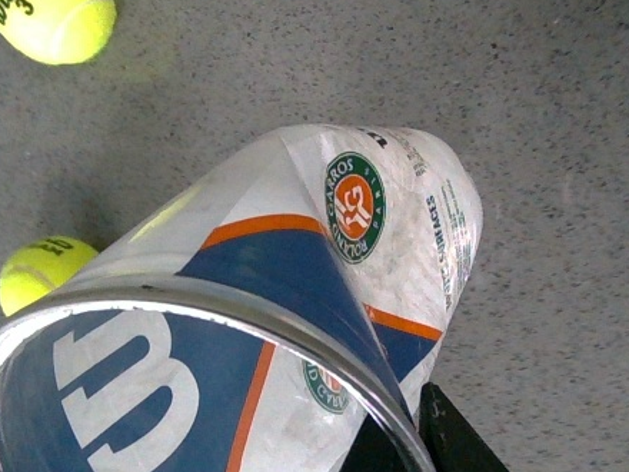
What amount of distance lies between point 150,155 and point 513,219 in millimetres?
235

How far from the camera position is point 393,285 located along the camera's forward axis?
138 mm

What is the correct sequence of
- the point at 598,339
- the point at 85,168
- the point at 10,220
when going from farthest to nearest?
1. the point at 10,220
2. the point at 85,168
3. the point at 598,339

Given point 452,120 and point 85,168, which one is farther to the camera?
point 85,168

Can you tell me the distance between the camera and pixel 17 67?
42.7cm

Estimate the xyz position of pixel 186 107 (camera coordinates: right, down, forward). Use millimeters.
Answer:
(-80, -80, 375)

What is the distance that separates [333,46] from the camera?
0.334m

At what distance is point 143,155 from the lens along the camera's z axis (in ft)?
1.279

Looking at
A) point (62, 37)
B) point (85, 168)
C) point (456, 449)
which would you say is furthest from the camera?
point (85, 168)

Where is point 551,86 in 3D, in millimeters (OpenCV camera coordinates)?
(120, -76, 289)

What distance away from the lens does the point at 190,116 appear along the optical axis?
0.374 metres

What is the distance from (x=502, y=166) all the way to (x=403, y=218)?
166mm

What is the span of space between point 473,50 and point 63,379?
26.7 centimetres

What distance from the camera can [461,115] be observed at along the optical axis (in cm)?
30.8

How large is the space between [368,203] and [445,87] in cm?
19.0

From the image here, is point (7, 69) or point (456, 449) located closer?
point (456, 449)

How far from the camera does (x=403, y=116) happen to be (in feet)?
1.048

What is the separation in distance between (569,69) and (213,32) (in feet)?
0.684

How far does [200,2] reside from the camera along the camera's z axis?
36.6 centimetres

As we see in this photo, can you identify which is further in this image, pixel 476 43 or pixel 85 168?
pixel 85 168

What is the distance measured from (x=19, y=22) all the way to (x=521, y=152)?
0.291 m

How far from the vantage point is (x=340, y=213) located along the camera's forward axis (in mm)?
131

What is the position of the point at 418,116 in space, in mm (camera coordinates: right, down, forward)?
(57, -65, 316)
